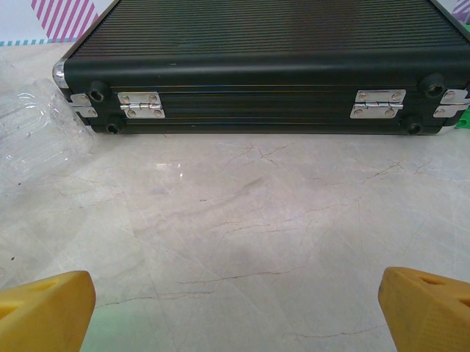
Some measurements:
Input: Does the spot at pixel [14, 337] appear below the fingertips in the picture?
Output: Yes.
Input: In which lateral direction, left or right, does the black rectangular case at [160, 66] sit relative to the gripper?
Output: Left for the black rectangular case at [160, 66].
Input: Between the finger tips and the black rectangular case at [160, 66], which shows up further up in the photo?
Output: The black rectangular case at [160, 66] is further up in the photo.
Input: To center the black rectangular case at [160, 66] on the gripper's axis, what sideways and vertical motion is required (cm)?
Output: Move the gripper 5.1 centimetres left and 5.4 centimetres up.
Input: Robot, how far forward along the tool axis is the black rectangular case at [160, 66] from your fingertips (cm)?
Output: 14.1 centimetres more.
